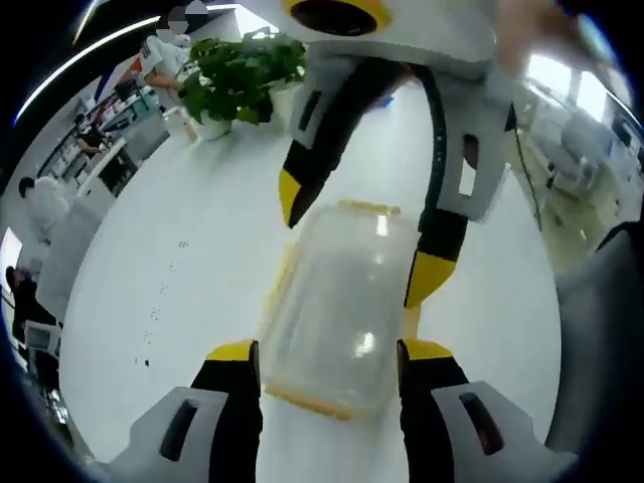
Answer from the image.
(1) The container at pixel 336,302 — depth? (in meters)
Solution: ~0.224 meters.
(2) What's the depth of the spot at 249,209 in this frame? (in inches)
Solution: ~12.5 inches.
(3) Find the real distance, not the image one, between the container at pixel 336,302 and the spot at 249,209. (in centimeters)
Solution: ~19.9 centimeters.
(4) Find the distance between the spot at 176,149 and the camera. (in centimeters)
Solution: ~55.9 centimeters.
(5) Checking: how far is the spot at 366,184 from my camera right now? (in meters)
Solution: ~0.315 meters.
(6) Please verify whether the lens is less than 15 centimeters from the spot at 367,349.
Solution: No.
